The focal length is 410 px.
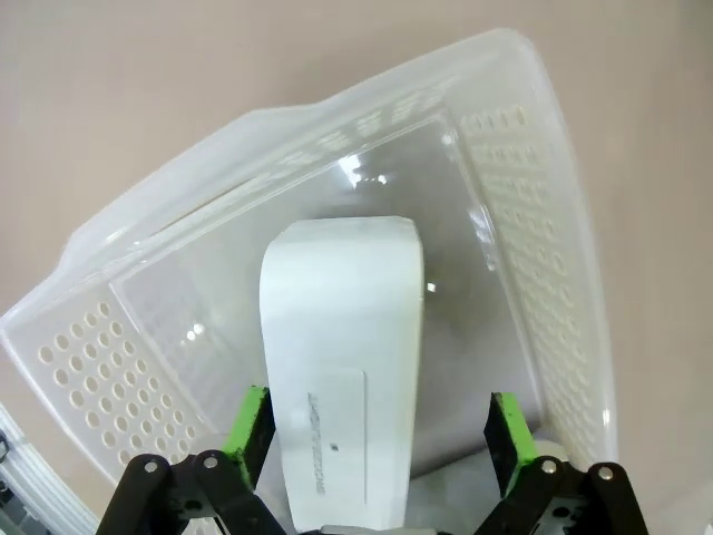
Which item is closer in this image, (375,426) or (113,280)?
(375,426)

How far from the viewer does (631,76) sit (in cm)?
13.5

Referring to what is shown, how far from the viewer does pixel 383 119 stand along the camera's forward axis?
0.516ft

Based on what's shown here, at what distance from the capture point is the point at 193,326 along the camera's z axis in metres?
0.190

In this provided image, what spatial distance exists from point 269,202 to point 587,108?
0.485ft

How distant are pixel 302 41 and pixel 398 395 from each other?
14.3 centimetres

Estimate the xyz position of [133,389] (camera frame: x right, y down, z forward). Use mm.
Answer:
(-104, 52, 171)

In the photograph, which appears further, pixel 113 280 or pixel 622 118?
pixel 113 280

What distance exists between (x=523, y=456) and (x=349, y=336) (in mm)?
58

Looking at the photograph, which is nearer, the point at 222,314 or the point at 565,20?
the point at 565,20

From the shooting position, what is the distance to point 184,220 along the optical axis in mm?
178

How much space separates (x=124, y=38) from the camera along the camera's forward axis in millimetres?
156

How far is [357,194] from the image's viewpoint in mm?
169

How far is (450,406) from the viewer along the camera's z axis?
19.5 cm

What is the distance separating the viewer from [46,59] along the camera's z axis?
16.3 centimetres

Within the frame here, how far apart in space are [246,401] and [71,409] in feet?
0.278

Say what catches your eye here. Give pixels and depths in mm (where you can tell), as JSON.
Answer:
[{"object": "basket", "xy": [524, 223]}, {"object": "white box", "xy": [340, 336], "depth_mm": 104}]

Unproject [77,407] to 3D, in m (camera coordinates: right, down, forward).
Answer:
(-0.117, 0.054, 0.141)
